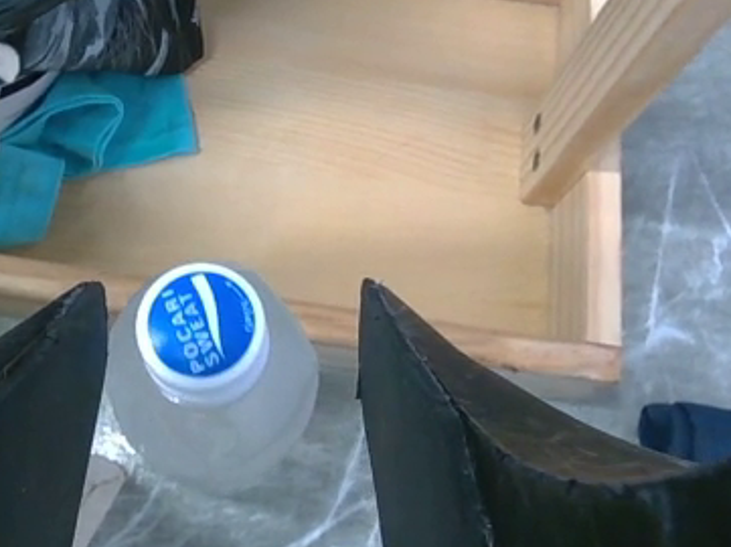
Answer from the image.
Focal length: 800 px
measured fingertip distance to the translucent Pocari Sweat bottle: 3.3 centimetres
